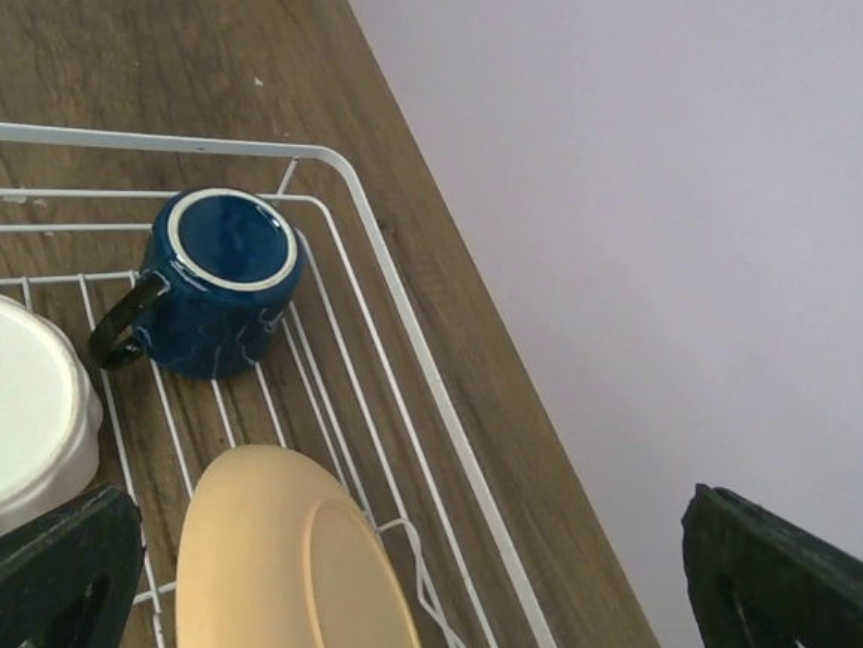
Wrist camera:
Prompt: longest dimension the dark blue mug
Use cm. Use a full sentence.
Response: Measured along its longest side, the dark blue mug is about 11.3 centimetres.

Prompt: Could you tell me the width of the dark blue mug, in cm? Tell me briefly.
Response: In reality, the dark blue mug is 8.0 centimetres wide.

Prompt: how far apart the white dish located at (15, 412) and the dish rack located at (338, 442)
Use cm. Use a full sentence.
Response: Between the white dish located at (15, 412) and the dish rack located at (338, 442), the distance is 20.0 centimetres.

